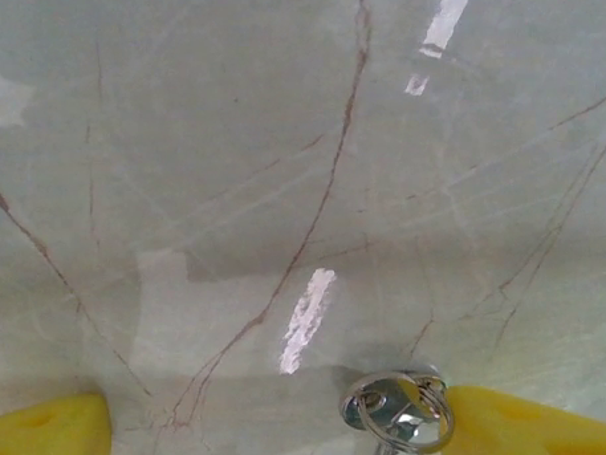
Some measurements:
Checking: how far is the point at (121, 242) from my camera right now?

It's 7.4 centimeters away.

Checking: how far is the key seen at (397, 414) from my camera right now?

It's 9.6 centimeters away.

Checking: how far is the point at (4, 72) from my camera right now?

It's 6.0 centimeters away.

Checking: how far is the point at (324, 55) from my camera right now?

It's 6.4 centimeters away.

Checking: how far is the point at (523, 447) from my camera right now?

It's 7.1 centimeters away.

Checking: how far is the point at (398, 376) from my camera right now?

It's 9.1 centimeters away.

